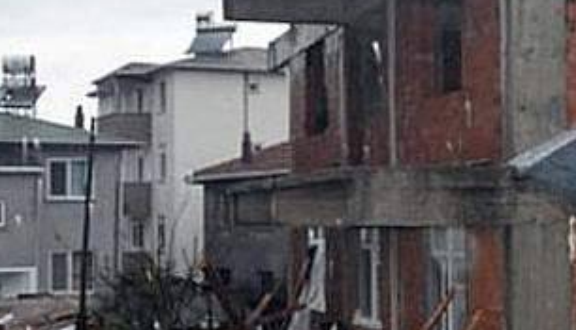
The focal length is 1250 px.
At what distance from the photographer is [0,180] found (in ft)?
127

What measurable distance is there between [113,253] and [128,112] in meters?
9.35

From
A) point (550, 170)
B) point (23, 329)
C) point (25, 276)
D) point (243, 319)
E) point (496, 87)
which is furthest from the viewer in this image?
point (25, 276)

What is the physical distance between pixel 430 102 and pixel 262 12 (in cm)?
279

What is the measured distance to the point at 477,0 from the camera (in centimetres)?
1203

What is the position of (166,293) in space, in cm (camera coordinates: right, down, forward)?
(-247, 261, 2556)

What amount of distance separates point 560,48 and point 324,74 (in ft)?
28.6

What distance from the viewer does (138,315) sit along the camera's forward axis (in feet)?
83.7

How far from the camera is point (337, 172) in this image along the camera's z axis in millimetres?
11489

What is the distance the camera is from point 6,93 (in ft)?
170

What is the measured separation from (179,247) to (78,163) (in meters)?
6.53

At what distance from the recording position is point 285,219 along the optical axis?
520 inches

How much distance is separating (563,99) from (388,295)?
5024 mm

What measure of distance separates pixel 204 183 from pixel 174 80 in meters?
9.37

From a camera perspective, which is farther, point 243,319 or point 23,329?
point 23,329

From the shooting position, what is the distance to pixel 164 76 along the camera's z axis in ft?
154

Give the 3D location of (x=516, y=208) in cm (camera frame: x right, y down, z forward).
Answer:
(204, 39, 1105)

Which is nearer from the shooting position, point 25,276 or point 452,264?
point 452,264

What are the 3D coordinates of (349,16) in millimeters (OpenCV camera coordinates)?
(807, -1954, 16456)

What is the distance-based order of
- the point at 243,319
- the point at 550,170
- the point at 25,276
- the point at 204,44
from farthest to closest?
the point at 204,44 > the point at 25,276 > the point at 243,319 > the point at 550,170

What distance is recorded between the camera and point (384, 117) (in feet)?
53.0

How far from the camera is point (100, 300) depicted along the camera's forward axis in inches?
1122

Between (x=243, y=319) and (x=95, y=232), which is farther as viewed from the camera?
(x=95, y=232)
